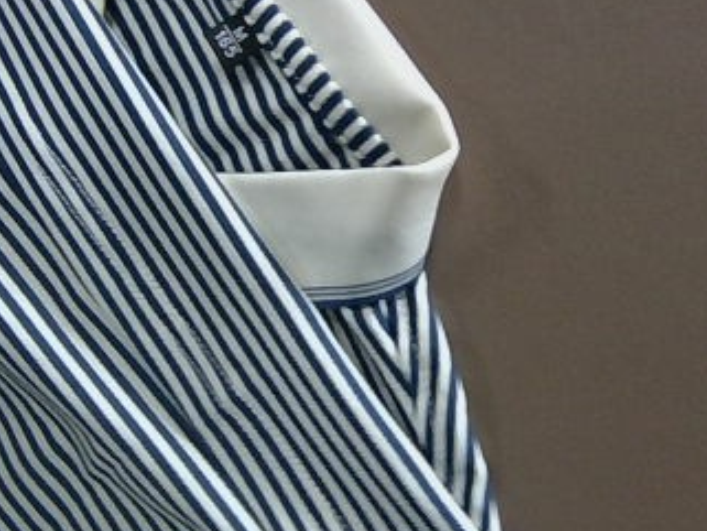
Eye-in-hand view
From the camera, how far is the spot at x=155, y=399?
29.9 cm
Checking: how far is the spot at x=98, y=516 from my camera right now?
31.4 cm
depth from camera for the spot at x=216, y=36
30.2 cm
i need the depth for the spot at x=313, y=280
29.6 cm
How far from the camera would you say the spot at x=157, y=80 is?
30.9 cm
